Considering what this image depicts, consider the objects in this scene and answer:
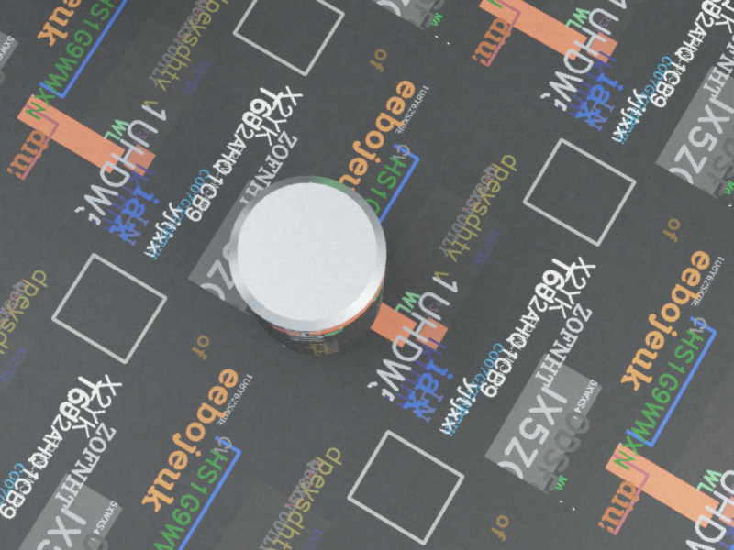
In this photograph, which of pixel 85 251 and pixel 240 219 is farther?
pixel 85 251

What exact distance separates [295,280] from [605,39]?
0.793 ft

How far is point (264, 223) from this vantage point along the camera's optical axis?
0.579 metres

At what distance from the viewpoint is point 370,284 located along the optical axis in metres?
0.577

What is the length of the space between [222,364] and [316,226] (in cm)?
14.0

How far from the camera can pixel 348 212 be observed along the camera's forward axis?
1.903 feet

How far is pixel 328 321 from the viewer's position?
575 mm

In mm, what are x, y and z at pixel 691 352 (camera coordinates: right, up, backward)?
(162, -39, -694)

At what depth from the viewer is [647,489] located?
684mm

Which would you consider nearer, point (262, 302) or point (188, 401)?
point (262, 302)

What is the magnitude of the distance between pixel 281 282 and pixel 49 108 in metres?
0.206

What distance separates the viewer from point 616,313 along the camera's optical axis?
2.287ft

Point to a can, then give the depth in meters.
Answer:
[310,263], 0.577 meters

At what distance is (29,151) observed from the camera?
27.90 inches

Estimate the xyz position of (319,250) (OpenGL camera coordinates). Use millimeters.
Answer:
(-20, 10, -578)

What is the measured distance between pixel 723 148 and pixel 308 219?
0.247 m

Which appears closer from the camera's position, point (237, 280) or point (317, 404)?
point (237, 280)

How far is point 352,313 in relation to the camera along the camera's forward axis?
0.577 metres
